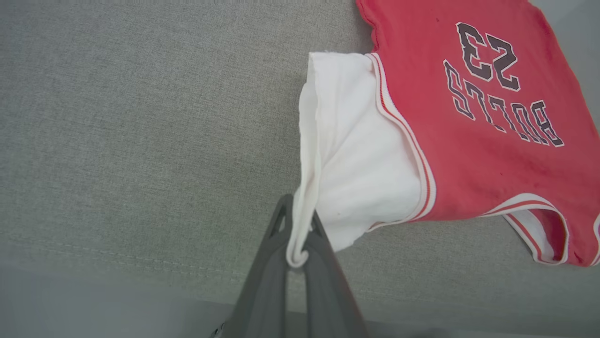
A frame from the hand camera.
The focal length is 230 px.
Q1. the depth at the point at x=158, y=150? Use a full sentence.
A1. Along the camera's viewing axis, the point at x=158, y=150 is 17.6 cm out.

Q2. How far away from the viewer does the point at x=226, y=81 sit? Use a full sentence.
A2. The picture puts the point at x=226, y=81 at a depth of 19.2 cm.

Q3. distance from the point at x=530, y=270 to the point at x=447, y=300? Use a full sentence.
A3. The distance of the point at x=530, y=270 from the point at x=447, y=300 is about 10.4 cm.

